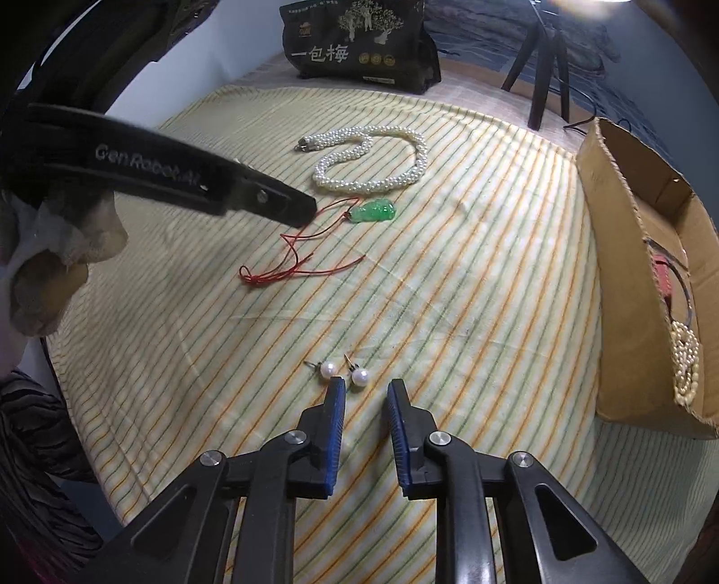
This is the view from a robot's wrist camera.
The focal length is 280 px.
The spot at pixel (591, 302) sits 13.0 cm from the camera.
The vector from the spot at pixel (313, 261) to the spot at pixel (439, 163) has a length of 12.7 cm.
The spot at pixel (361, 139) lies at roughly 20.9 cm from the camera.
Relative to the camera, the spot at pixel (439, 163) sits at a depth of 18.8 cm.
